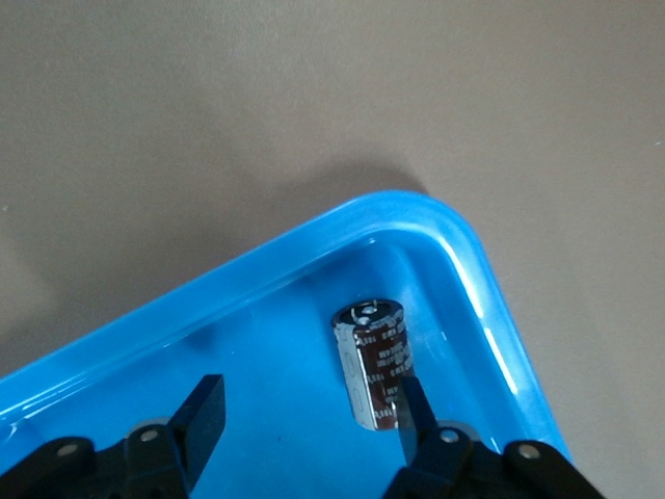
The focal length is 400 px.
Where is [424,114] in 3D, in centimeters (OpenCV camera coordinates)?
(3.6, -5.6, 16.3)

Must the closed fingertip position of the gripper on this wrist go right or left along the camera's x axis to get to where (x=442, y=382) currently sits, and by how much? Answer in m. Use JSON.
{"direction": "right", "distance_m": 0.060}

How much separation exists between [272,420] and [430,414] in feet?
0.31

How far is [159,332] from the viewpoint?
147 millimetres

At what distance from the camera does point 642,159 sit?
0.559 feet

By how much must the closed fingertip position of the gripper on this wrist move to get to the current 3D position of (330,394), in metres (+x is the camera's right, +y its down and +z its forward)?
(0.008, 0.004, 0.025)

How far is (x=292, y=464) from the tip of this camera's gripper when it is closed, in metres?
0.06

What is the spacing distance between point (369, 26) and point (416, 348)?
136 mm

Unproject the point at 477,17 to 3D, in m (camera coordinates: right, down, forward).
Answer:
(0.055, -0.092, 0.155)

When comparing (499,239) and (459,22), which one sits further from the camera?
(499,239)

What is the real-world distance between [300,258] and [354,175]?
4.7 centimetres

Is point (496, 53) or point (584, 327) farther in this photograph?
point (584, 327)

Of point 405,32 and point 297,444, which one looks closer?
point 405,32

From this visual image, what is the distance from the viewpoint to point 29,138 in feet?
0.53

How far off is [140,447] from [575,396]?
19.4 cm

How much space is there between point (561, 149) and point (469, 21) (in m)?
0.07

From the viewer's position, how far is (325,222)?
0.14m

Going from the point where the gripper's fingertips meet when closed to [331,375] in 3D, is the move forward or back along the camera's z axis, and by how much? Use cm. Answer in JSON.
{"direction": "forward", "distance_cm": 2.3}

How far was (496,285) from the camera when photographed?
5.83 inches

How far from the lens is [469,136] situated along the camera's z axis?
166mm

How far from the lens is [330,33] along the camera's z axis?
0.15 m

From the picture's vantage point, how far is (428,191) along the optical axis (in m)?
0.17

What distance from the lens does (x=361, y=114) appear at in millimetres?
162

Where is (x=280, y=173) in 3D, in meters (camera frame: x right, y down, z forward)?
(-0.023, -0.033, 0.167)

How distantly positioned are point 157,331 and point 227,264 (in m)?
0.04
